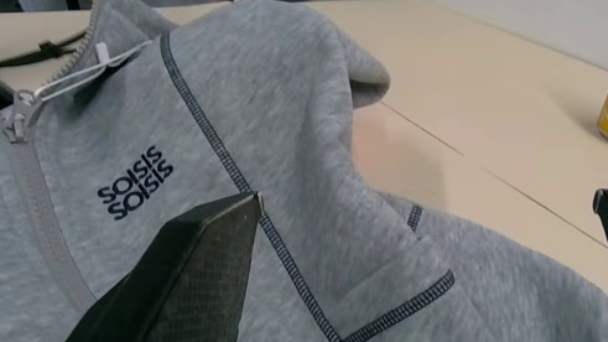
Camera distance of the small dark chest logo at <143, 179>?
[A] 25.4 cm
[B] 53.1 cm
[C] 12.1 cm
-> A
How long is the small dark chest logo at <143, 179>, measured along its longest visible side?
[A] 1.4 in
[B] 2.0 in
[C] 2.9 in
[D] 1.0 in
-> A
